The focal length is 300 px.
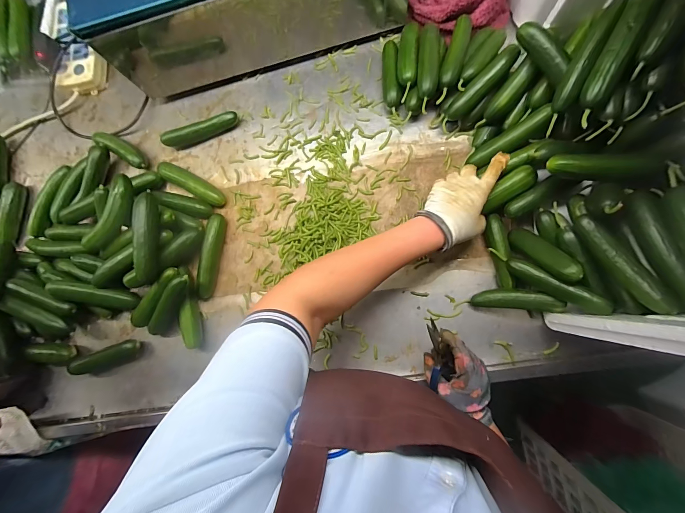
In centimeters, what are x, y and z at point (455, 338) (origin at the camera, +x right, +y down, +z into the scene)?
(15.2, 11.0, 40.5)

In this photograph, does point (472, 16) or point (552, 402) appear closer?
point (472, 16)

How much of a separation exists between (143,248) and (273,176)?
236 mm

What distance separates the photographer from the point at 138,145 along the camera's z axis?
0.578 meters

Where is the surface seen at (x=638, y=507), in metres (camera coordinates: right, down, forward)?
(0.806, 0.685, 0.821)

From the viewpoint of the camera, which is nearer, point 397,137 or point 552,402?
point 397,137

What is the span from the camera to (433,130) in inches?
20.55

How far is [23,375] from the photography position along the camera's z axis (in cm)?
52.8

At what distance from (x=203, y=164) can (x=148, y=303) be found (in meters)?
0.265

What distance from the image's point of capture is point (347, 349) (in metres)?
0.491

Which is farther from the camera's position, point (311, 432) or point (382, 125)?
point (382, 125)

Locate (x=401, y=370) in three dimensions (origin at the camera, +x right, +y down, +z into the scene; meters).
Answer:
(0.094, 0.181, 0.479)

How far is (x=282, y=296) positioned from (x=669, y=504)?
1270 millimetres

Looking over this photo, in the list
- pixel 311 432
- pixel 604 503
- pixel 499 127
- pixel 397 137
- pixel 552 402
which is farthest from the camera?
pixel 552 402

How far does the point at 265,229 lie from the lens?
20.89 inches

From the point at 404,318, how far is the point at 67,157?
71.3cm

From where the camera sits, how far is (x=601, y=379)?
1222 millimetres

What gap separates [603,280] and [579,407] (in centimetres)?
106.4

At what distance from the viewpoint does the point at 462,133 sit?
512mm

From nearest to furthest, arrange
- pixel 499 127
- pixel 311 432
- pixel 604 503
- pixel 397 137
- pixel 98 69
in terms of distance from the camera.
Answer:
1. pixel 311 432
2. pixel 499 127
3. pixel 397 137
4. pixel 98 69
5. pixel 604 503

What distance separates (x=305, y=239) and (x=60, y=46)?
598 mm

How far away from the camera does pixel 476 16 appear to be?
0.484 metres

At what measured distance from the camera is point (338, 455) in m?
0.206
